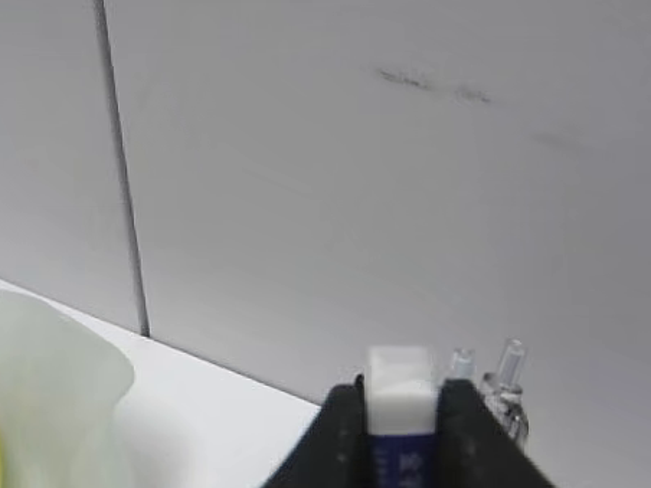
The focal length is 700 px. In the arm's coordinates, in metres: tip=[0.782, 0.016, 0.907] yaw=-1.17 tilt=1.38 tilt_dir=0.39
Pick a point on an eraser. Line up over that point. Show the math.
Eraser: pixel (403, 470)
Going straight down, the gripper lands at: (404, 441)
Offset right in the image ~ -0.001 m
Offset up in the image ~ -0.009 m
Image right, in the arm's axes = (cos(yaw), sin(yaw)) = (cos(-1.17), sin(-1.17)) = (0.390, -0.921)
Image up, in the arm's axes = (-sin(yaw), cos(yaw)) = (0.921, 0.390)
Move = offset right * image right + offset up * image up = -0.001 * (0.390, -0.921) + (-0.009) * (0.921, 0.390) = (-0.009, -0.003) m
New position = tip + move = (0.782, 0.016) + (-0.009, -0.003) = (0.773, 0.013) m
Distance to move = sqrt((-0.009)**2 + (-0.003)**2) = 0.009 m
Lined up already (within 0.02 m)? 0.009 < 0.02, so yes
